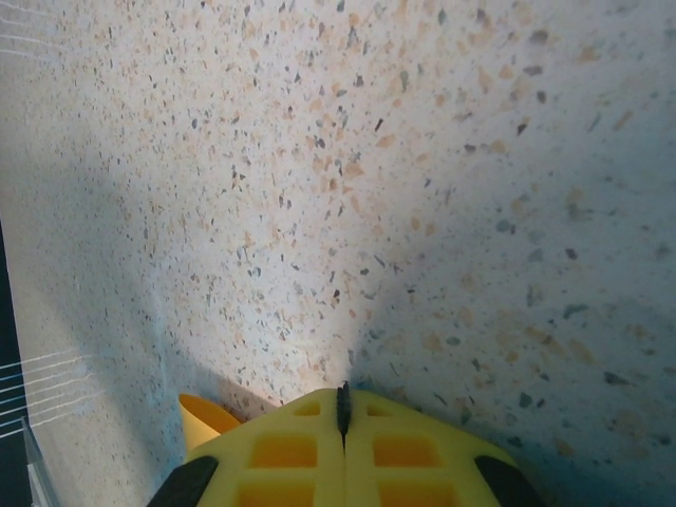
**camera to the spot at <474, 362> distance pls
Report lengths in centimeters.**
7.2 cm

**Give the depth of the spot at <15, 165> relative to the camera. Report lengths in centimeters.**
37.7 cm

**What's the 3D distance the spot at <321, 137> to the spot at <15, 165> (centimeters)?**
41.5 cm

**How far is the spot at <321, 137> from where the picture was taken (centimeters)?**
9.1 cm

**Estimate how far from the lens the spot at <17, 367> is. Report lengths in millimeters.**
611 mm

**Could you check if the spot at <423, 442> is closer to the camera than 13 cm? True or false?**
True

